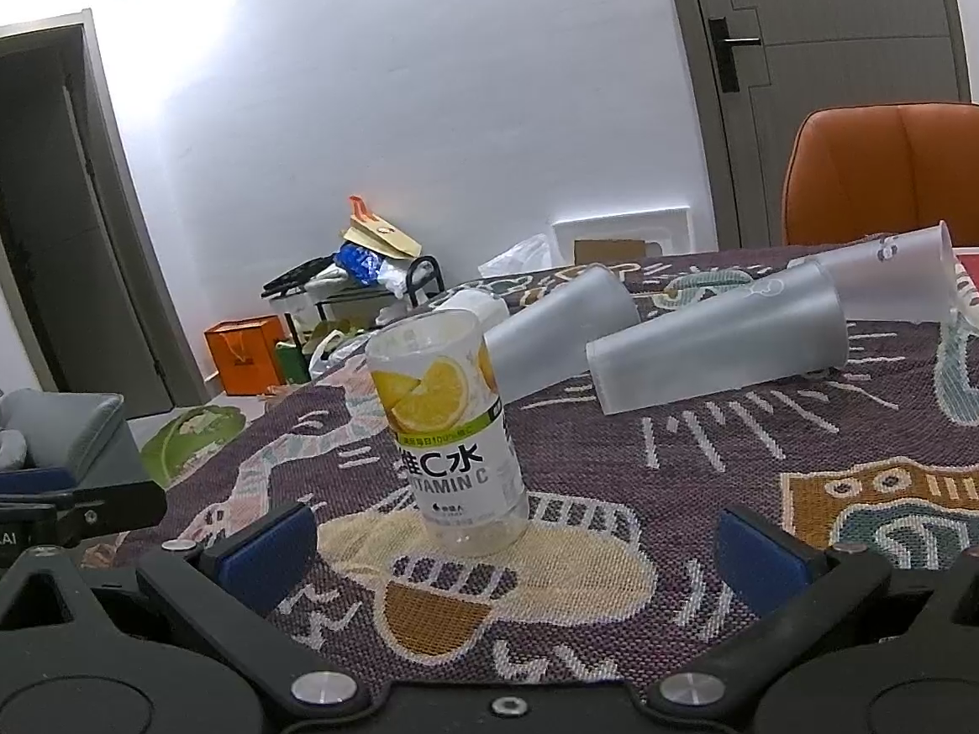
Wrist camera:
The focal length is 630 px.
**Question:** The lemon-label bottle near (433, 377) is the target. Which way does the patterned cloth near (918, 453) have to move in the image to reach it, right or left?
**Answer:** Left

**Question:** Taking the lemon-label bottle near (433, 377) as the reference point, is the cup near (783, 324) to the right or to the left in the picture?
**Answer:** Right

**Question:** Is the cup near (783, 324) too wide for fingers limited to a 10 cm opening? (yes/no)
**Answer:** No

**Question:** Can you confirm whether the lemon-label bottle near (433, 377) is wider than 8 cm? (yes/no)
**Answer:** No

